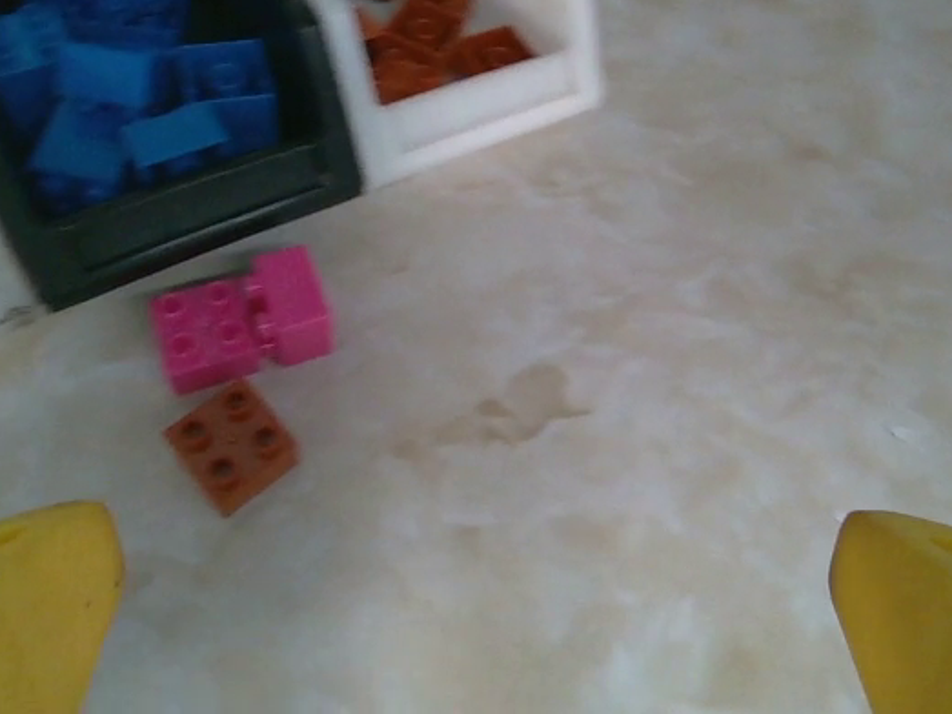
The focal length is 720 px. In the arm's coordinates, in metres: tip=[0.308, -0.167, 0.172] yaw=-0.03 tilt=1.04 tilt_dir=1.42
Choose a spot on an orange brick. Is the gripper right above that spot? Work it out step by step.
Orange brick: at (232, 443)
Going straight down, the gripper lands at: (373, 658)
Error right in the image ≈ -0.053 m
Error up in the image ≈ 0.058 m
Image right, in the arm's axes = (cos(yaw), sin(yaw)) = (cos(-0.03), sin(-0.03)) = (1.000, -0.030)
Image up, in the arm's axes = (-sin(yaw), cos(yaw)) = (0.030, 1.000)
Move = error right × image right + error up × image up = -0.053 × (1.000, -0.030) + 0.058 × (0.030, 1.000) = (-0.051, 0.060) m
Goal = tip + move = (0.308, -0.167) + (-0.051, 0.060) = (0.257, -0.107) m
Length of the move = √((-0.051)² + 0.060²) = 0.079 m
Lined up (within 0.02 m)? 0.079 ≥ 0.02, so no
